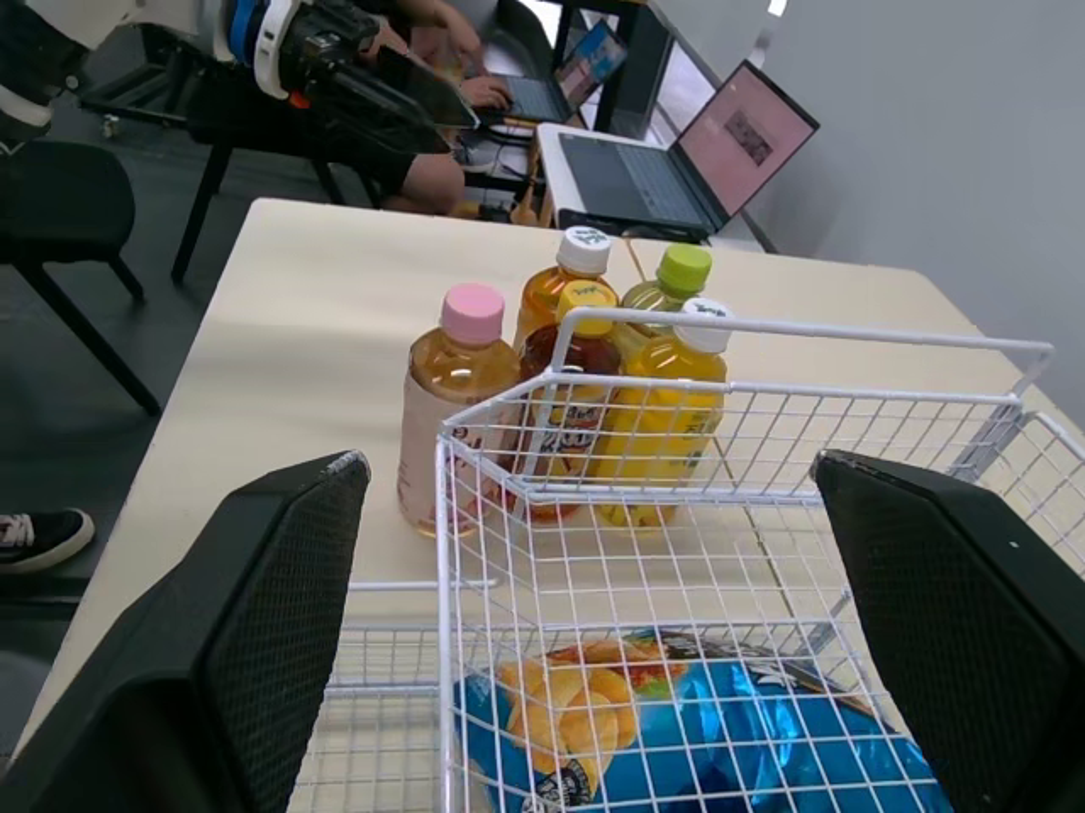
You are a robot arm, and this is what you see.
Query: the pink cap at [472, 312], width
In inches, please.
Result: approximately 1.2 in
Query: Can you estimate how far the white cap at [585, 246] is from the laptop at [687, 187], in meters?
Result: approximately 0.967 m
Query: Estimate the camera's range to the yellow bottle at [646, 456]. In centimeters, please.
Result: approximately 37.1 cm
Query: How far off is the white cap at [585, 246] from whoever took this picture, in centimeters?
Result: approximately 40.1 cm
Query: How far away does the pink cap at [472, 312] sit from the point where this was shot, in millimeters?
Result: approximately 330 mm
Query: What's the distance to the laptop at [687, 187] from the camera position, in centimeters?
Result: approximately 127.1 cm
